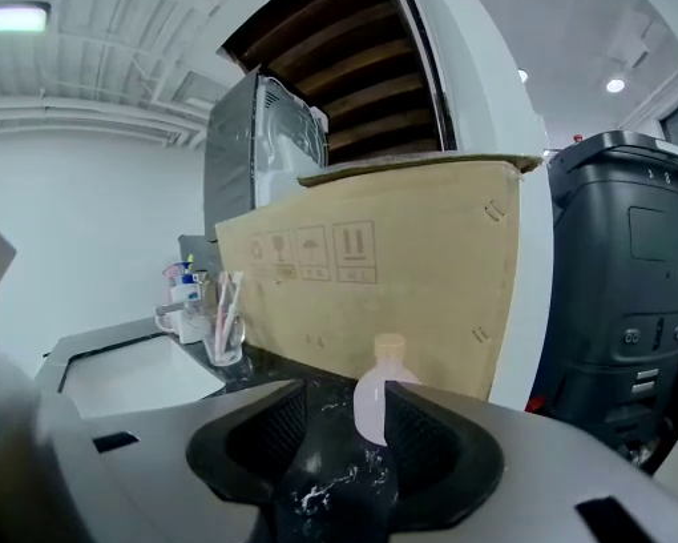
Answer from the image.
Between the pink bottle located at 378,403 and the spot at 331,218, which is at greater depth? Format: JSON

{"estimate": "spot at 331,218"}

For my depth test, please say which of the spot at 364,165 and the spot at 286,361 is the farther object. Format: JSON

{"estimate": "spot at 286,361"}

depth check: the spot at 476,213 beyond the spot at 380,366? Format: JSON

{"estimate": false}

Along the viewing direction, how far away is the spot at 443,320 in cm? Format: JSON

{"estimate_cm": 19.6}

how far away is the spot at 309,453 from the camera in this shot
In cm, please. Format: JSON

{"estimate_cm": 15.6}

Report the point-to-point distance between the pink bottle located at 378,403 and the spot at 476,213. In cm, please. Format: JSON

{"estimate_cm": 20.3}

how far is the spot at 443,320 from the spot at 380,366 in real life
In cm, please. Format: JSON

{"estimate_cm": 8.3}

